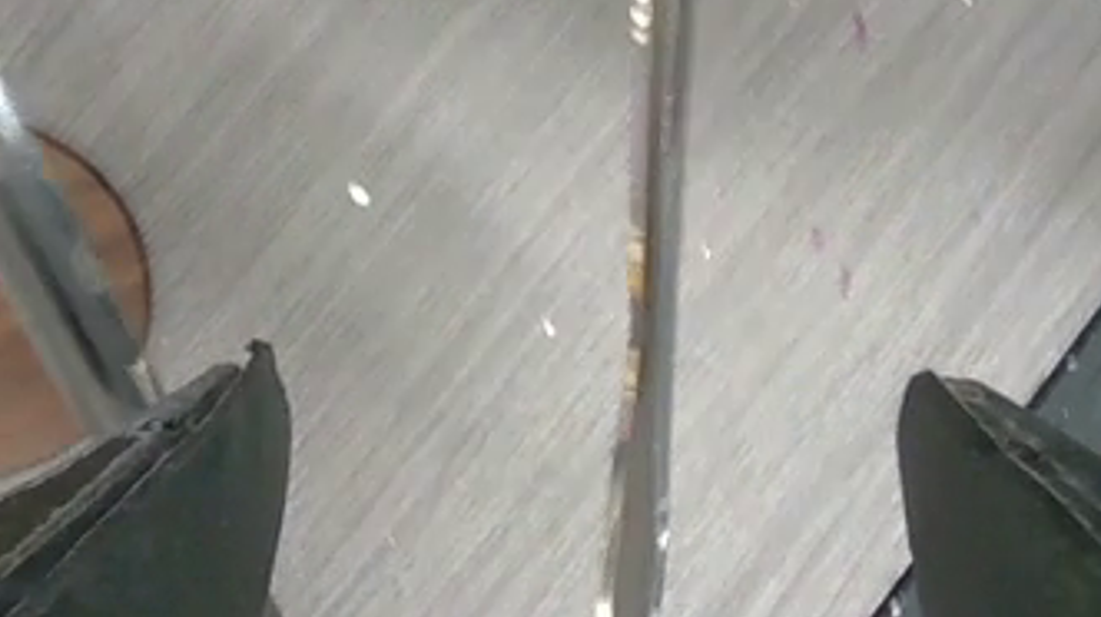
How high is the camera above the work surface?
It's 35.1 cm up.
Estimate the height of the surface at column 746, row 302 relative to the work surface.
Its height is 0.0 cm.
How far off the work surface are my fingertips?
I'd estimate 20.5 cm.
